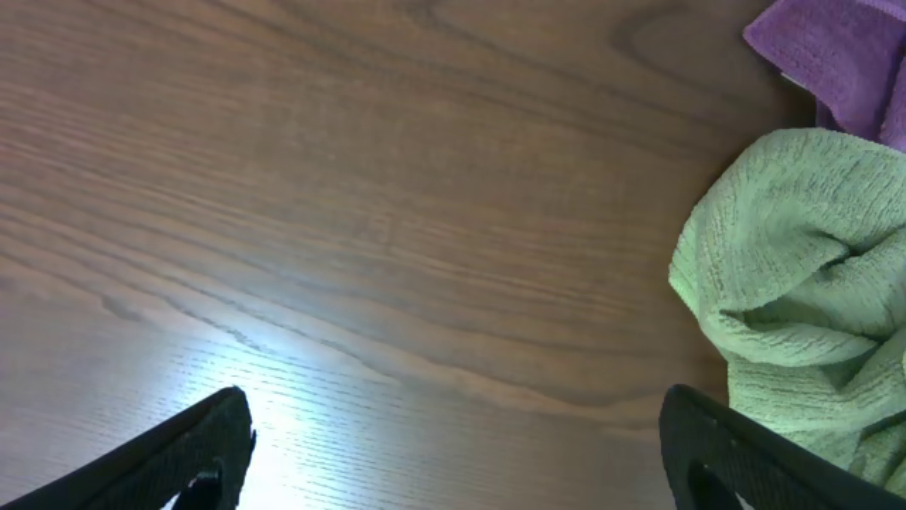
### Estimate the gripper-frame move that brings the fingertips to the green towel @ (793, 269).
Right 204 millimeters, then down 51 millimeters, then forward 172 millimeters.

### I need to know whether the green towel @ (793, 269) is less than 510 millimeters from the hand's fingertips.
Yes.

